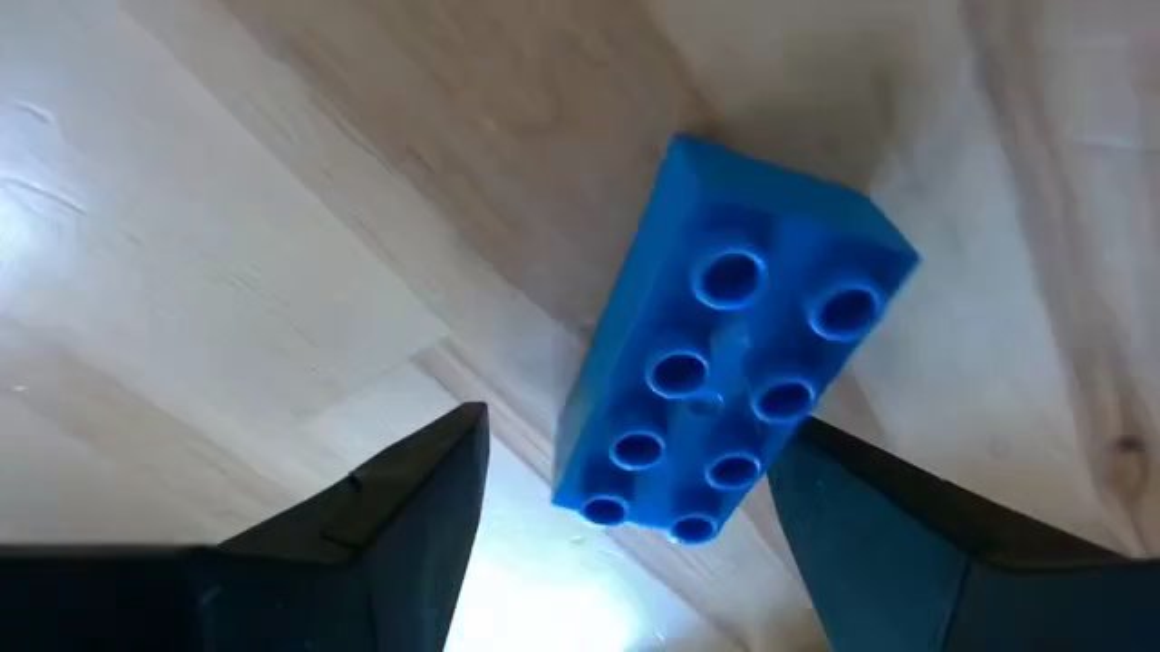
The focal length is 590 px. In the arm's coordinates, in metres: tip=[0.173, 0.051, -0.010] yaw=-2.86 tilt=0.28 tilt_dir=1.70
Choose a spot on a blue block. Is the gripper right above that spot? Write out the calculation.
Blue block: pixel (727, 392)
Going straight down, the gripper lands at: (638, 433)
Offset right in the picture ~ 0.011 m
Offset up in the picture ~ 0.022 m
Picture right, in the arm's axes = (cos(yaw), sin(yaw)) = (cos(-2.86), sin(-2.86)) = (-0.961, -0.278)
Picture up, in the arm's axes = (-sin(yaw), cos(yaw)) = (0.278, -0.961)
Move = offset right * picture right + offset up * picture up = 0.011 * (-0.961, -0.278) + 0.022 * (0.278, -0.961) = (-0.004, -0.024) m
New position = tip + move = (0.173, 0.051) + (-0.004, -0.024) = (0.169, 0.027) m
Distance to move = sqrt((-0.004)**2 + (-0.024)**2) = 0.024 m
Lined up (within 0.02 m)? 0.024 >= 0.02, so no
